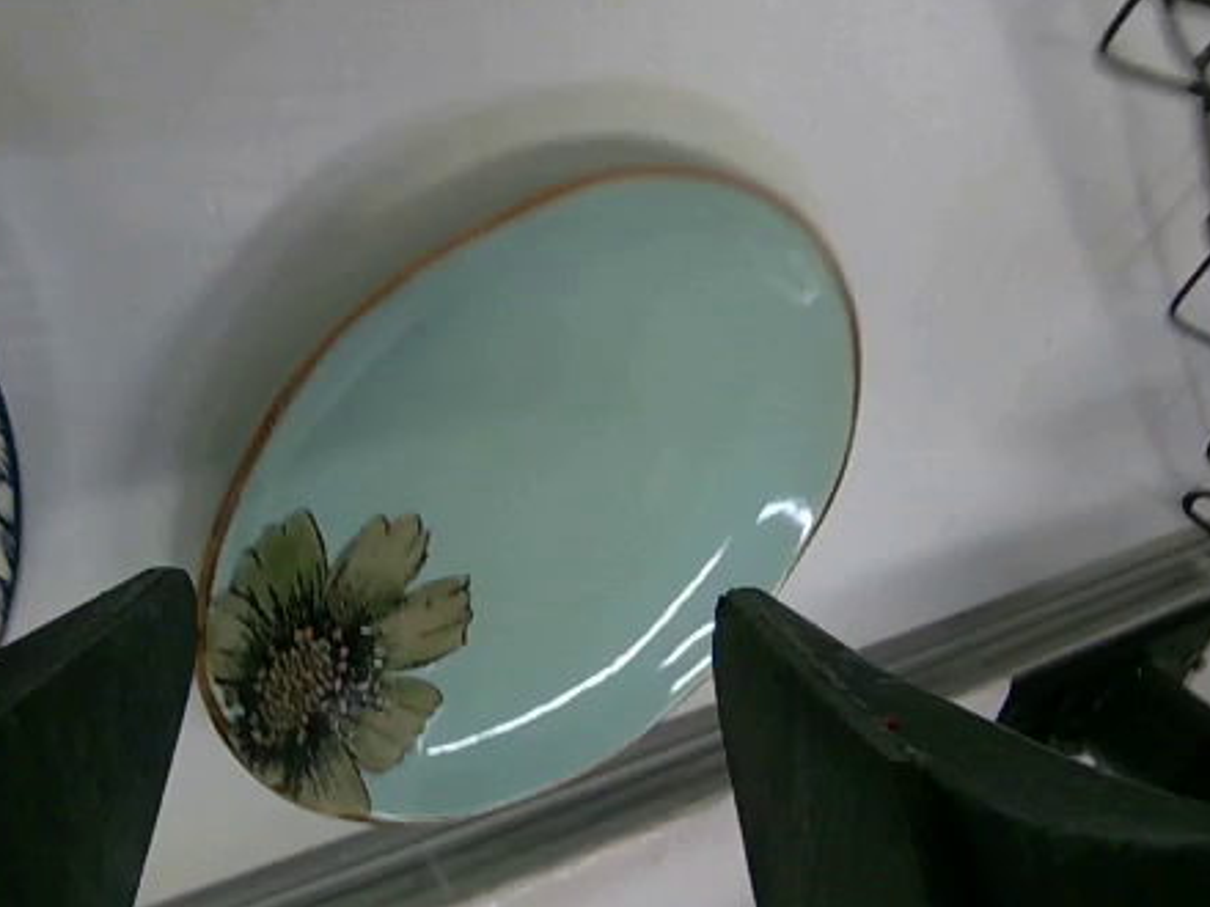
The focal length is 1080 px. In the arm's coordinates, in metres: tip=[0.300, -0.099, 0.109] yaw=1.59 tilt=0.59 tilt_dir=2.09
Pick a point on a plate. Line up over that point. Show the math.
Plate: at (576, 430)
Going straight down, the gripper lands at: (218, 313)
Gap right in the picture: about 0.086 m
Gap up in the picture: about -0.052 m
Picture right, in the arm's axes = (cos(yaw), sin(yaw)) = (cos(1.59), sin(1.59)) = (-0.019, 1.000)
Picture up, in the arm's axes = (-sin(yaw), cos(yaw)) = (-1.000, -0.019)
Move = gap right * picture right + gap up * picture up = 0.086 * (-0.019, 1.000) + (-0.052) * (-1.000, -0.019) = (0.050, 0.087) m
Target = tip + move = (0.300, -0.099) + (0.050, 0.087) = (0.350, -0.012) m
Length of the move = sqrt(0.050^2 + 0.087^2) = 0.100 m
Lined up before the move (within 0.02 m)? 0.100 >= 0.02, so no
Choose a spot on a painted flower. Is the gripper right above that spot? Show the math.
Painted flower: at (312, 641)
Going straight down, the gripper lands at: (218, 313)
Gap right in the picture: about 0.009 m
Gap up in the picture: about -0.090 m
Picture right, in the arm's axes = (cos(yaw), sin(yaw)) = (cos(1.59), sin(1.59)) = (-0.019, 1.000)
Picture up, in the arm's axes = (-sin(yaw), cos(yaw)) = (-1.000, -0.019)
Move = gap right * picture right + gap up * picture up = 0.009 * (-0.019, 1.000) + (-0.090) * (-1.000, -0.019) = (0.090, 0.011) m
Target = tip + move = (0.300, -0.099) + (0.090, 0.011) = (0.390, -0.088) m
Length of the move = sqrt(0.090^2 + 0.011^2) = 0.091 m
Lined up (within 0.02 m)? 0.091 >= 0.02, so no
